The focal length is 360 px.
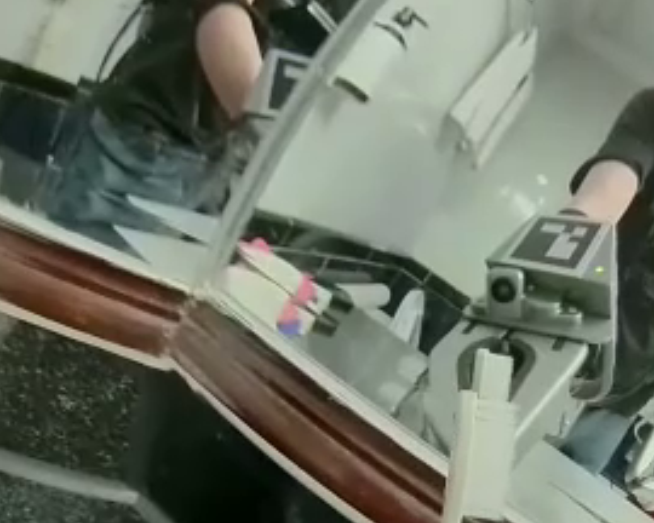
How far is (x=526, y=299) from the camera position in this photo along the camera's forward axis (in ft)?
0.712

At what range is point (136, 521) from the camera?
17.2cm

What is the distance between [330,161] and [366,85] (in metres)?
0.200

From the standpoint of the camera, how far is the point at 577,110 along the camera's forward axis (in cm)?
135.1

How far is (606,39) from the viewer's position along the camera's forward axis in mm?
1286

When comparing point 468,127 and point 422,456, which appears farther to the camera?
point 468,127

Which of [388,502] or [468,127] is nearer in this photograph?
[388,502]

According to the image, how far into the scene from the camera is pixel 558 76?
1383 mm

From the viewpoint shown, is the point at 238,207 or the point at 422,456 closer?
the point at 422,456

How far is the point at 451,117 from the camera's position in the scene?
100.1 cm

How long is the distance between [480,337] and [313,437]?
0.144 metres

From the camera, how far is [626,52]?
125.1cm

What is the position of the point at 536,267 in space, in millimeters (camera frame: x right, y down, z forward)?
(135, -2, 215)

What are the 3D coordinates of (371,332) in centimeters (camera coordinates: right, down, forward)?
(8.4, 13.7, 70.4)

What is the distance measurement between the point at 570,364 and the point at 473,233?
1.436 meters

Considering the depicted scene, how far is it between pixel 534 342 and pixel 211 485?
20.0 cm

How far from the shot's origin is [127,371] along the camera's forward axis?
0.165m
